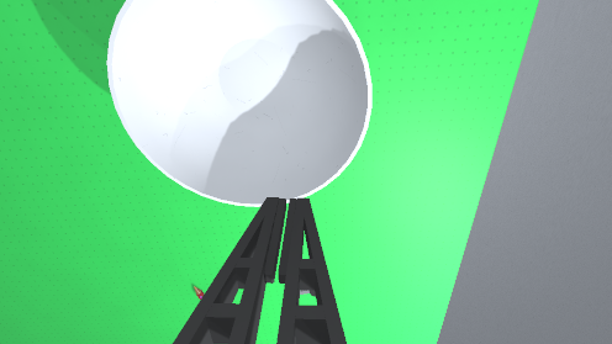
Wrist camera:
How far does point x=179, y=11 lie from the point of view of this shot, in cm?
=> Estimated at 19.8 cm.
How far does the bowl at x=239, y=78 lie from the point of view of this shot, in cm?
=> Estimated at 25.0 cm.
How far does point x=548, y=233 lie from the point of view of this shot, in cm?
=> Estimated at 149.5 cm.
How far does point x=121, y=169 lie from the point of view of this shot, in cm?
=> Estimated at 31.1 cm.
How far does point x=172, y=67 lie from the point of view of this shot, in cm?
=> Estimated at 22.8 cm.
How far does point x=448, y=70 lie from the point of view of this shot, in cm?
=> Estimated at 24.4 cm.
